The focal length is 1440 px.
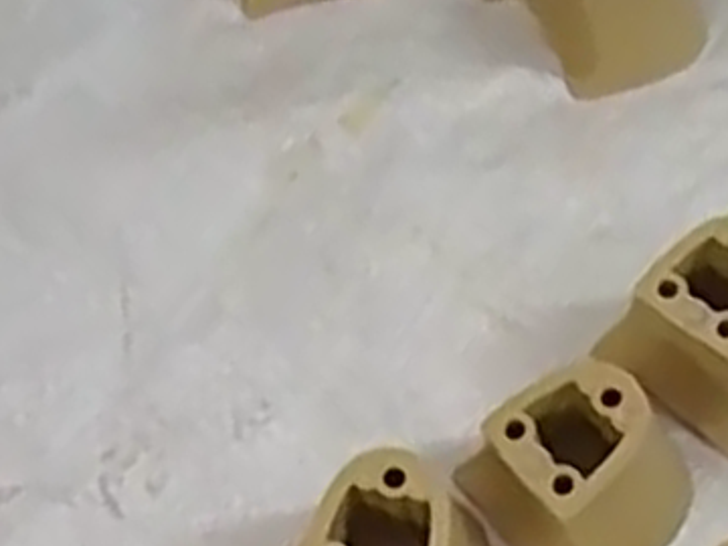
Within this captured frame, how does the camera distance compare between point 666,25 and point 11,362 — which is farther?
point 666,25

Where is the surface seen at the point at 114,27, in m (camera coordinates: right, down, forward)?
(-0.072, -0.071, 0.420)

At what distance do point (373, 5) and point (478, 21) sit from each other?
31mm

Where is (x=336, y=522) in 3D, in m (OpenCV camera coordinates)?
(-0.005, 0.050, 0.289)

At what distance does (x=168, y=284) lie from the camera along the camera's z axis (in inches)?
14.38

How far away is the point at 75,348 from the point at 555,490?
12.9 centimetres

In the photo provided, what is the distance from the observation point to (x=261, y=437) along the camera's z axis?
0.340 m

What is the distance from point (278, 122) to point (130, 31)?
0.198ft

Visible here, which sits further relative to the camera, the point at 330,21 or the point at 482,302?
the point at 330,21

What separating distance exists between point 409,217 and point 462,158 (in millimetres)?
23

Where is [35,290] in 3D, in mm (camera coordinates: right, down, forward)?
(-82, 4, 366)

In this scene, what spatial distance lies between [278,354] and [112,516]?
0.183 ft

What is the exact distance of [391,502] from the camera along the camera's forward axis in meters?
0.292

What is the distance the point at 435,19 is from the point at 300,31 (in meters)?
0.039

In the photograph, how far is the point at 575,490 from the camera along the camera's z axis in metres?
0.289

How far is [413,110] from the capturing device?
0.389 m

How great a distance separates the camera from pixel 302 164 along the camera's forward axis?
0.381m

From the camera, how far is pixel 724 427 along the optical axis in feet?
1.077

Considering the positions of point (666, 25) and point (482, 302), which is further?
point (666, 25)

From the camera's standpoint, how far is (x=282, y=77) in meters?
0.401

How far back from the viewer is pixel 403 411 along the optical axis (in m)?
0.342
